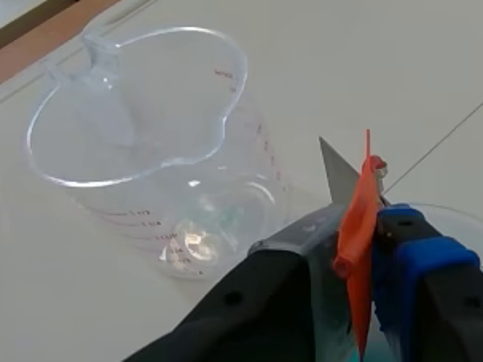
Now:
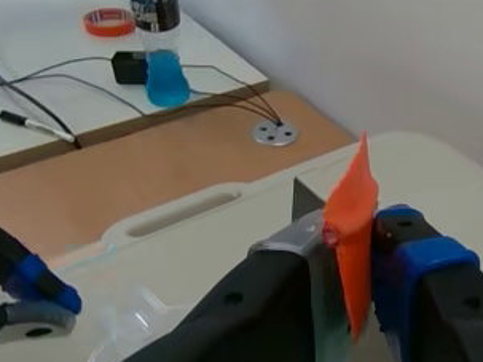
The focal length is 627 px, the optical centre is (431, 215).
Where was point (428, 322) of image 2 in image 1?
on the gripper
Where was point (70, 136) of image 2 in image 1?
out of view
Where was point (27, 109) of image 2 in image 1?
out of view
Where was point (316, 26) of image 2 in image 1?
out of view
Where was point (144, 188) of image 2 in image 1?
hidden
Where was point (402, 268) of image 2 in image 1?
on the gripper
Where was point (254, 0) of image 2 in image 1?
out of view
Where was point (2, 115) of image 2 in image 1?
out of view
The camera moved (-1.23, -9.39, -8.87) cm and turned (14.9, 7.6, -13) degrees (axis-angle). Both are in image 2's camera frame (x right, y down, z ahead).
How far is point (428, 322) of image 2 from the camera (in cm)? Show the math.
Same point in image 1: it moves with the camera, so can't triangulate
Depth by eye ~ 9.7 cm
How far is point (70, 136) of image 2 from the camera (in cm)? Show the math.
Same point in image 1: out of view, so can't triangulate
Depth by eye ~ 94.9 cm
